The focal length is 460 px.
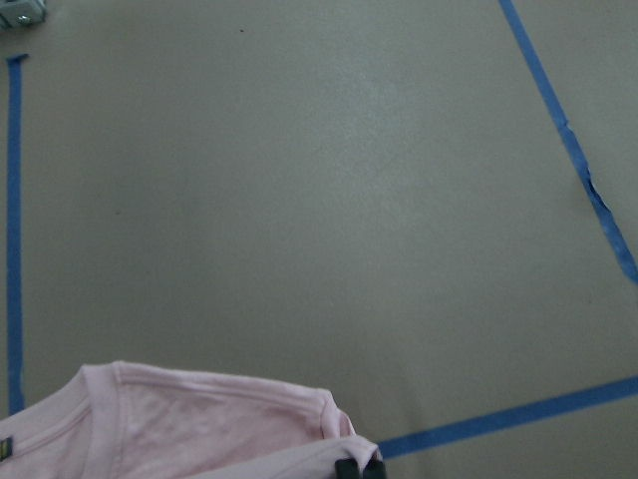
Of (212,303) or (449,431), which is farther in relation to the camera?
(212,303)

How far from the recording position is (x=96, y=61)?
0.371 m

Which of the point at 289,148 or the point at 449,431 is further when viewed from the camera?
the point at 289,148

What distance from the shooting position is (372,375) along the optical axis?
28.1 cm

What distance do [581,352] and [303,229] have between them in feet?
0.624

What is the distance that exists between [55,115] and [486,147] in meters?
0.326

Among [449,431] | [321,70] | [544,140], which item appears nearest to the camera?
[449,431]

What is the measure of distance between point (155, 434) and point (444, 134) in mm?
276

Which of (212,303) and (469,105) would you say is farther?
(469,105)

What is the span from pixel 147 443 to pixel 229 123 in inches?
8.77

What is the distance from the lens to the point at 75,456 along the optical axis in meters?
0.270

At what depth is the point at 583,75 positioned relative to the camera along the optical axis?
1.144 ft

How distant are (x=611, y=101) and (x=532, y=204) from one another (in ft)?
0.354

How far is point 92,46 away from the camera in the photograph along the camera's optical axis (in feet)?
1.233

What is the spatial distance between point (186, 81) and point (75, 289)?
0.578ft

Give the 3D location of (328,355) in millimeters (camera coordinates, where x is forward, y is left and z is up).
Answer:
(287, -5, -73)

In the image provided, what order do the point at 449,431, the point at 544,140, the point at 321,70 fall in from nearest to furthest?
the point at 449,431 → the point at 544,140 → the point at 321,70

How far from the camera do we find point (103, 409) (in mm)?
278

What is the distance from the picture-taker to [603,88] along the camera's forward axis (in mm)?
344

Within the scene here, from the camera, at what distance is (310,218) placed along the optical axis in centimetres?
31.8

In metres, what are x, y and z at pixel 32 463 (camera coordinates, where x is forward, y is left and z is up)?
(0.269, 0.169, -0.132)

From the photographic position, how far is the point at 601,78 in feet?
1.138

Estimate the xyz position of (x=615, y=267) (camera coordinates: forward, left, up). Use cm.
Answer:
(29.8, -19.1, -1.9)
